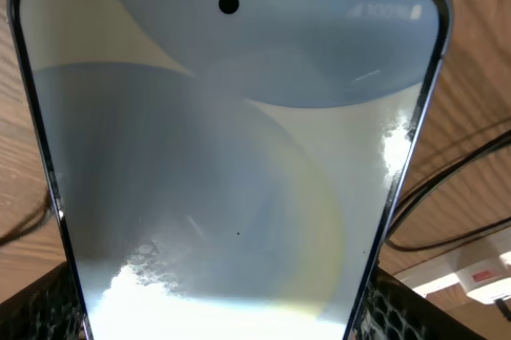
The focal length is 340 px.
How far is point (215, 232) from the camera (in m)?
0.078
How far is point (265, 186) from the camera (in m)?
0.073
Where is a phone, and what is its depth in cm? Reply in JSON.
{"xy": [225, 183], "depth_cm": 7.2}
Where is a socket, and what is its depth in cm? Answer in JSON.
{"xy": [488, 271], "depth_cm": 36.6}
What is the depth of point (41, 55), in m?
0.062
